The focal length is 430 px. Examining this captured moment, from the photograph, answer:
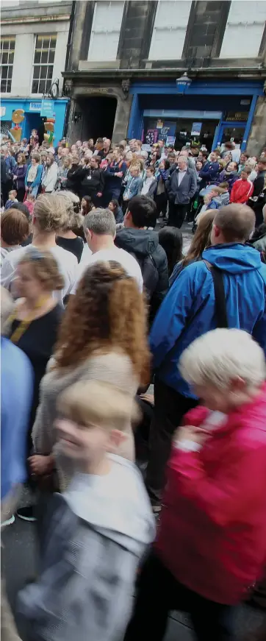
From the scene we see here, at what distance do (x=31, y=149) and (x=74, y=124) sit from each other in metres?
5.18

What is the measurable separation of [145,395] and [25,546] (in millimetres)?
1066

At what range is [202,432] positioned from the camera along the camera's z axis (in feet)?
4.61

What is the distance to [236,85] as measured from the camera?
50.0 ft

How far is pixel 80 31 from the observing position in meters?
17.8

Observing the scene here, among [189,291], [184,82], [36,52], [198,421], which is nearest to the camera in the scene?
[198,421]

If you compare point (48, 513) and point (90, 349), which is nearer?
point (48, 513)

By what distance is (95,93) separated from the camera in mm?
17984

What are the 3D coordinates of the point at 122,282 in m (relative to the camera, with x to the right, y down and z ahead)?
(-0.04, -0.14, 1.67)

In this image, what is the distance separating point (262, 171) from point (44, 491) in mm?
8013

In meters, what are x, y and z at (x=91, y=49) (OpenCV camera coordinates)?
(-1.72, -11.18, 17.97)

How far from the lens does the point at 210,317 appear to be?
84.5 inches

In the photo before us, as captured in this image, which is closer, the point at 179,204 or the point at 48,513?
the point at 48,513

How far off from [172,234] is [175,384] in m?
1.52

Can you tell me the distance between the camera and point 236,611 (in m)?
1.38

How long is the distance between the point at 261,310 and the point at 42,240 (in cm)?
136

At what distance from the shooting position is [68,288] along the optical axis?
2.71 metres

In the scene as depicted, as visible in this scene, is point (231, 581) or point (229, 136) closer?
point (231, 581)

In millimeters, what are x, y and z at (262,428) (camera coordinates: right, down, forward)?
(360, 300, 1205)

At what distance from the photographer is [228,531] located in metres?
1.22

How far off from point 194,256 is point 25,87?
2140cm

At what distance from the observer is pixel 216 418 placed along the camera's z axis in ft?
4.62

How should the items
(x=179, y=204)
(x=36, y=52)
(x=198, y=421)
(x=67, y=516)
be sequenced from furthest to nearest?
(x=36, y=52), (x=179, y=204), (x=198, y=421), (x=67, y=516)
